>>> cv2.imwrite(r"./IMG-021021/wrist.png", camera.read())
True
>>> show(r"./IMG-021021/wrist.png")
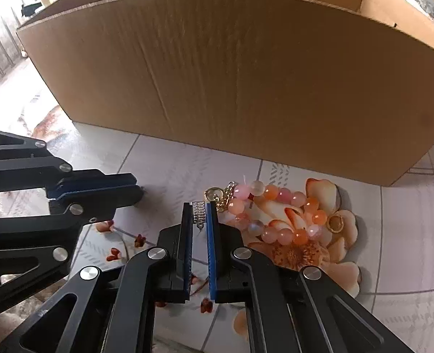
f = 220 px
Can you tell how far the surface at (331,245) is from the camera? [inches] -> 4.8
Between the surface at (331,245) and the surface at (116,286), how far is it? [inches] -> 4.8
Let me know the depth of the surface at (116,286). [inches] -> 2.6
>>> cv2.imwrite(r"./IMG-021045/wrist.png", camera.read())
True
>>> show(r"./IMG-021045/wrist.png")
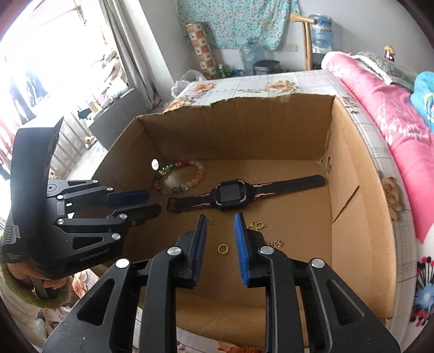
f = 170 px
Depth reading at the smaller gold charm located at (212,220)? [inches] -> 8.7
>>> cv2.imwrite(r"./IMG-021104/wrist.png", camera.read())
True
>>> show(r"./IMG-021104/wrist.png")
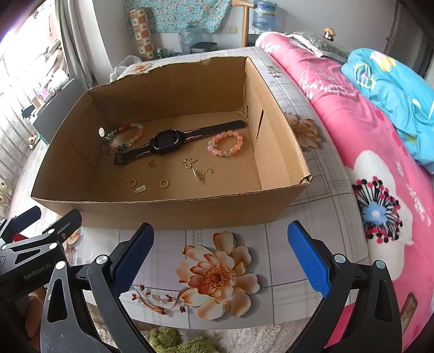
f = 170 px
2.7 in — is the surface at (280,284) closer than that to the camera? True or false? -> False.
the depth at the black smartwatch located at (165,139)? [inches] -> 9.9
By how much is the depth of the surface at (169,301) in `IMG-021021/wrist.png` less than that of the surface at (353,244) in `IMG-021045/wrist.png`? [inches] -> 1.2
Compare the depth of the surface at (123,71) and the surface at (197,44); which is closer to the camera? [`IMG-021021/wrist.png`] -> surface at (197,44)
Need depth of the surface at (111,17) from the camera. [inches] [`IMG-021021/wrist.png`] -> 2.9
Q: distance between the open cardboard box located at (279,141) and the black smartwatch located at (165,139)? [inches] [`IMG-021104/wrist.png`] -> 7.1
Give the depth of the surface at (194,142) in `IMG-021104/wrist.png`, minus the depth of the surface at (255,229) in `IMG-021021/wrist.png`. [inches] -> 5.2
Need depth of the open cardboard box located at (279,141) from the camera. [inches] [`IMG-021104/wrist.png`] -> 5.6
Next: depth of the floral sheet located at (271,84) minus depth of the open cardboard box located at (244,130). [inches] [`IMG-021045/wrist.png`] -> 8.6
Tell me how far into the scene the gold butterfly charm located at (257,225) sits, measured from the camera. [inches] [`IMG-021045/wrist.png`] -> 7.9
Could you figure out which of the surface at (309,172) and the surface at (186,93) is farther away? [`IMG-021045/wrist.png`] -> surface at (186,93)
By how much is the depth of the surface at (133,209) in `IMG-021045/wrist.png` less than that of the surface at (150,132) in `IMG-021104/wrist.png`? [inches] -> 5.3
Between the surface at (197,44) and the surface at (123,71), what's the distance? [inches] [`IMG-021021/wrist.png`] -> 2.0
